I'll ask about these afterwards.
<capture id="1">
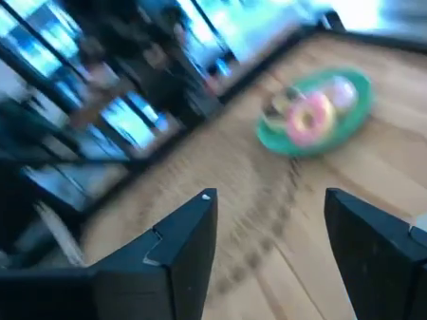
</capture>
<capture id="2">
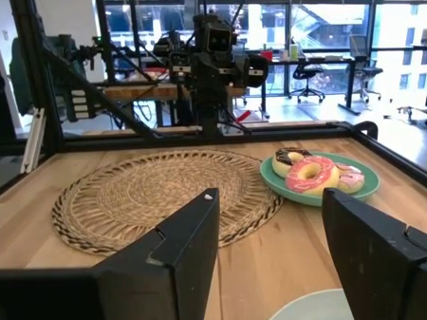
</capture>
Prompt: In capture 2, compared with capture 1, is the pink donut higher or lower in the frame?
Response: lower

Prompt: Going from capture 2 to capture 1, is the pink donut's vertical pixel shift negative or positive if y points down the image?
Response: negative

